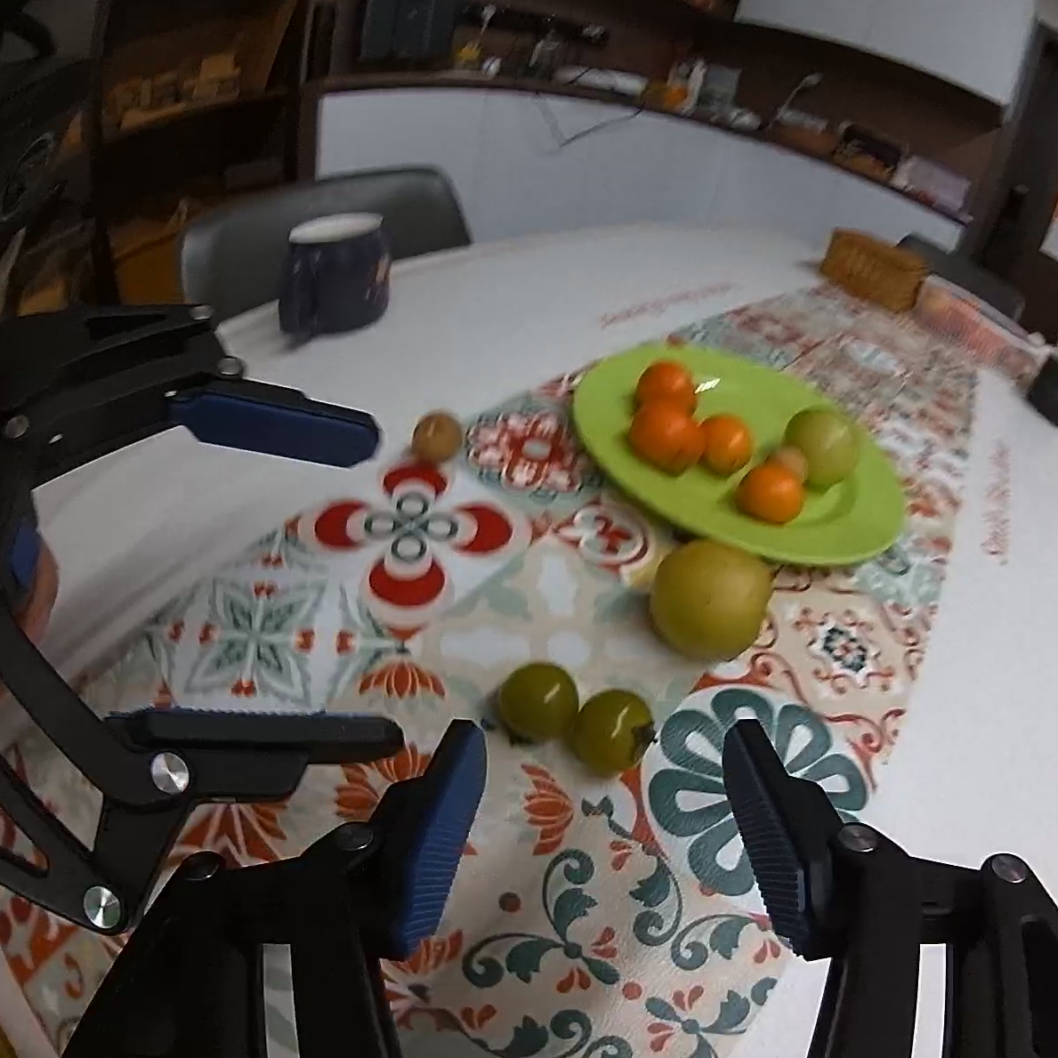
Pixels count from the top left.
Suppose the large yellow-green fruit seen at <712, 592> and the dark mug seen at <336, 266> were shifted, keeping their distances from the camera, so it looked straight through both. Which would be at the back, the large yellow-green fruit seen at <712, 592> or the dark mug? Answer: The dark mug.
For a grab at the centre of this view, which way would the grab be too far relative to the dark mug, left or right? Answer: Right.
If columns are counted from the image's right edge, is the large yellow-green fruit seen at <712, 592>'s column number minus the small brown round fruit seen at <440, 431>'s negative or positive? Answer: Negative.
Project the centers of the large yellow-green fruit seen at <712, 592> and the dark mug onto the image's horizontal axis. Which end of the resulting interval, right or left, comes from the large yellow-green fruit seen at <712, 592>? Answer: Right.
If the photo were a map with north at the top, would the large yellow-green fruit seen at <712, 592> be north of the dark mug? Answer: No.
Were the two exactly the same model, which would appear bigger in this gripper's view, the dark mug or the large yellow-green fruit seen at <712, 592>? Answer: The large yellow-green fruit.
